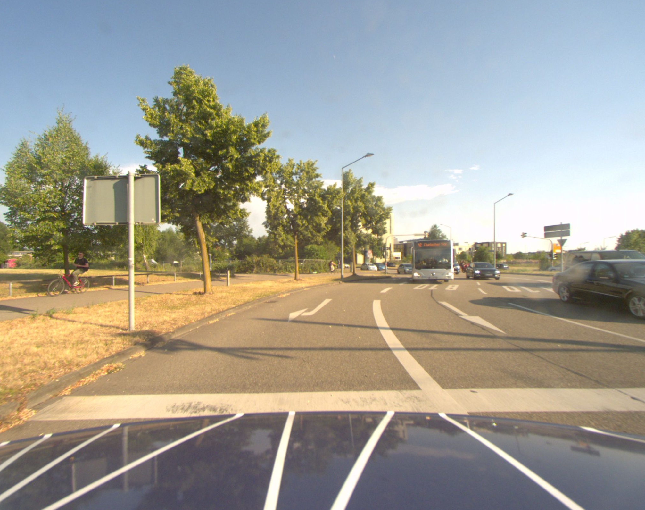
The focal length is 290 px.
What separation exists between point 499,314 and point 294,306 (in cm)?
630

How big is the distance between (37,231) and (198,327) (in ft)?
36.6

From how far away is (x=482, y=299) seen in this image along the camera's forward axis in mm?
12378

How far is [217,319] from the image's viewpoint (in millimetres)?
7710

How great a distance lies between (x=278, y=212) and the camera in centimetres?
1914

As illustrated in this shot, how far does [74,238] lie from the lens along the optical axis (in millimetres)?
12911

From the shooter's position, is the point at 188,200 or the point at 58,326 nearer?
the point at 58,326

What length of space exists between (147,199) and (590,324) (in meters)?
10.7

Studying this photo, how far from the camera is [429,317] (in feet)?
28.2

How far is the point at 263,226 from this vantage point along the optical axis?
22.0 metres

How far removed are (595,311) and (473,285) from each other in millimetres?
9329

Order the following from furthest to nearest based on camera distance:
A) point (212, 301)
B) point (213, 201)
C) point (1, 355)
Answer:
1. point (213, 201)
2. point (212, 301)
3. point (1, 355)

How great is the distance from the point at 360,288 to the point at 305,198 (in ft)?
31.3

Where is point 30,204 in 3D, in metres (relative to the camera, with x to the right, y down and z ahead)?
(-13.12, -2.26, 11.84)

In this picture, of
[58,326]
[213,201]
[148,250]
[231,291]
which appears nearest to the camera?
[58,326]

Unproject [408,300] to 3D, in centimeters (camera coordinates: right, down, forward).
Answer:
(331, 182, 1187)

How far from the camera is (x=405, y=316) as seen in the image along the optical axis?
8610mm

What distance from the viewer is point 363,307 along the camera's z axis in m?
10.2

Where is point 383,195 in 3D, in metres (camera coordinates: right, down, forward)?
(5.68, -5.65, 29.06)

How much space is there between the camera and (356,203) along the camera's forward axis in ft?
92.1

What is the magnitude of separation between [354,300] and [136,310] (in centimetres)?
798

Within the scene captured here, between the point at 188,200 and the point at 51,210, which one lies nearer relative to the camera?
the point at 188,200

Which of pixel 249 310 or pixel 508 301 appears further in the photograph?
pixel 508 301
